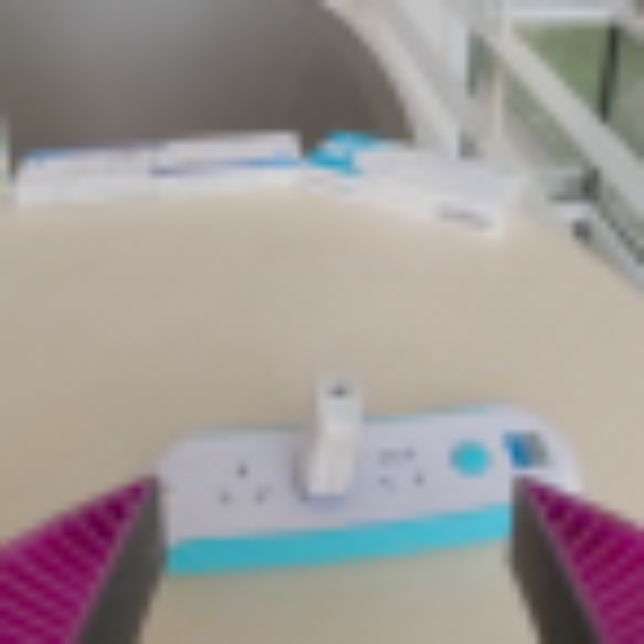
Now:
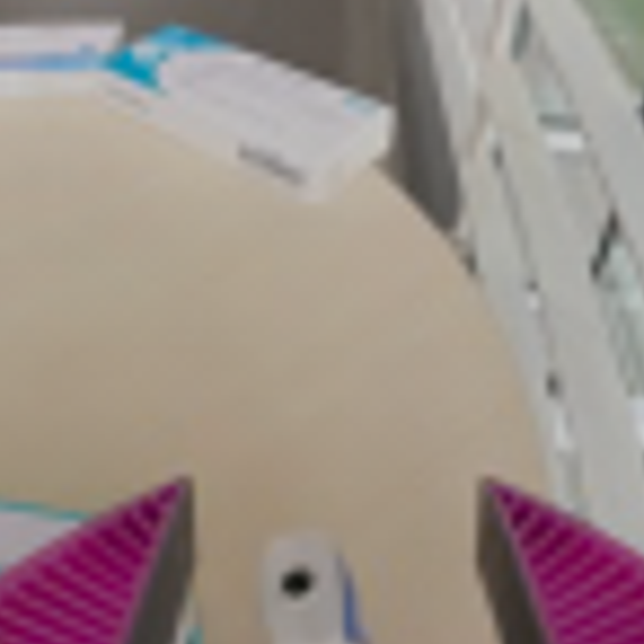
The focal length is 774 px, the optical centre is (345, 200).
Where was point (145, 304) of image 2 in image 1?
[425, 309]
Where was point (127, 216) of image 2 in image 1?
[378, 260]
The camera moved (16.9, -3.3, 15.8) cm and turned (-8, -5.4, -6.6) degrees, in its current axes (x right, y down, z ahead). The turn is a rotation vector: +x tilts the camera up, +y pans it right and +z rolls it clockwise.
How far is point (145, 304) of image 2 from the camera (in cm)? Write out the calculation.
In image 1: (425, 309)
Lens distortion: small
With the camera's turn undone = (425, 309) rotated by (8, 5.4, 6.6) degrees = (491, 214)
Parallax in x = 491 - 145 = 346 px
Pixels from centre = 491 - 345 = 146 px
Depth = (focal length × move right - pixels from centre × move ahead) / parallax = (774 × 16.9 - 146 × 15.8) / 346 = (13080.6 - 2306.8) / 346 = 10773.8 / 346 = 31.1 cm
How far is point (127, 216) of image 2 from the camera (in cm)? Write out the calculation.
In image 1: (378, 260)
Lens distortion: small
With the camera's turn undone = (378, 260) rotated by (8, 5.4, 6.6) degrees = (451, 160)
Parallax in x = 451 - 127 = 324 px
Pixels from centre = 451 - 345 = 106 px
Depth = (focal length × move right - pixels from centre × move ahead) / parallax = (774 × 16.9 - 106 × 15.8) / 324 = (13080.6 - 1674.8) / 324 = 11405.8 / 324 = 35.2 cm
